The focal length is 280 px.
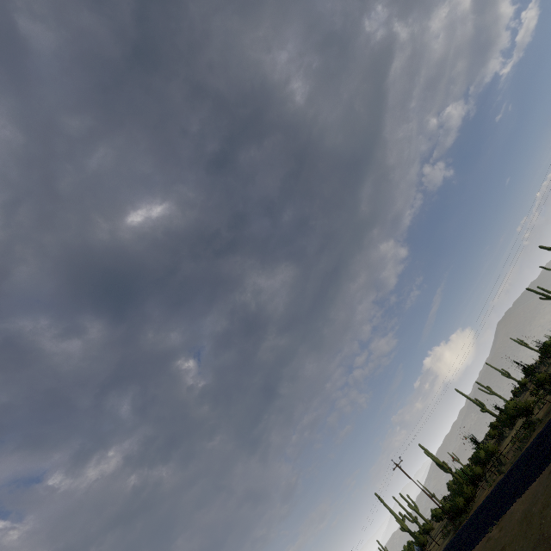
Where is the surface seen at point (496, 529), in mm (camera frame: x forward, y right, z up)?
(17438, 13977, -16102)

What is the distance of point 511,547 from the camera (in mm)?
13820

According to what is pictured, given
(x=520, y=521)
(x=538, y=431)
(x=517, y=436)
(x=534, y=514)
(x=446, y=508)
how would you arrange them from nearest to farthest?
1. (x=534, y=514)
2. (x=520, y=521)
3. (x=538, y=431)
4. (x=517, y=436)
5. (x=446, y=508)

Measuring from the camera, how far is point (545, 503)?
13.3m

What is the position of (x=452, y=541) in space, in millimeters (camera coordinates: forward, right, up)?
(28578, 18353, -27551)

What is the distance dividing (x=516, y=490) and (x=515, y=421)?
87.8ft

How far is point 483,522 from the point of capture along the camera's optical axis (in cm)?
2127

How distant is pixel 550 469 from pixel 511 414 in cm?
2963

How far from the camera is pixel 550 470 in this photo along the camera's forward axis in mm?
15070

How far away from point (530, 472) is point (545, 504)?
6.13 meters

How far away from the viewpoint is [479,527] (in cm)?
2123

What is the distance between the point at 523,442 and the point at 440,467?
104 ft

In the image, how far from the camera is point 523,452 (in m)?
23.5

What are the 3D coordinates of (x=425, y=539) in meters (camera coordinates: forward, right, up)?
(47.41, 25.85, -45.41)

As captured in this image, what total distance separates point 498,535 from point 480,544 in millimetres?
3280

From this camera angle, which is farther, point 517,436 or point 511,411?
point 511,411

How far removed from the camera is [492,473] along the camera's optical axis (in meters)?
30.7

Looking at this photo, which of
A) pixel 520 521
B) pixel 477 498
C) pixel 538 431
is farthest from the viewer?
pixel 477 498

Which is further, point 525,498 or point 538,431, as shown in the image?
point 538,431

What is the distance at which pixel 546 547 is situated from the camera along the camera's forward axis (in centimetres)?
1102

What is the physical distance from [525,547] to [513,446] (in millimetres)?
21944

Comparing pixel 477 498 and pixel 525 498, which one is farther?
pixel 477 498

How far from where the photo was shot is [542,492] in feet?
47.1
